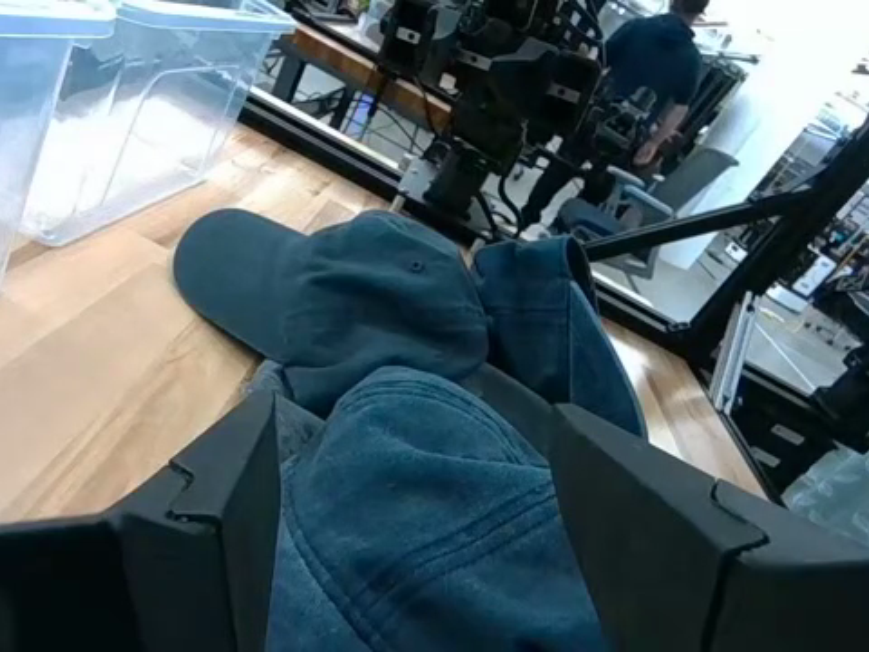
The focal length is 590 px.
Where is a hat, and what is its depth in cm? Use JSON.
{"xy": [348, 299], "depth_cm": 33.8}
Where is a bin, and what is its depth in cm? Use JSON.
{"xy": [158, 80], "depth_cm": 35.0}
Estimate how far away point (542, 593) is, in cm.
19.0
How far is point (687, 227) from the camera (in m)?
0.693
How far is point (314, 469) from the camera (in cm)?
22.0
